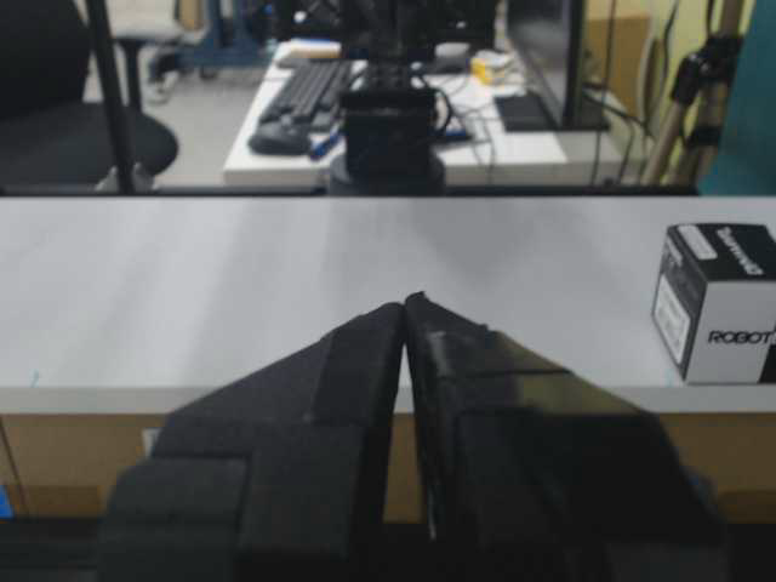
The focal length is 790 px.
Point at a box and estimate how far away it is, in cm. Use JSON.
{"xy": [718, 302], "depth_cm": 34.6}
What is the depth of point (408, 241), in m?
0.498
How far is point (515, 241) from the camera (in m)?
0.498
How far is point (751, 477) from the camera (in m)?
0.419
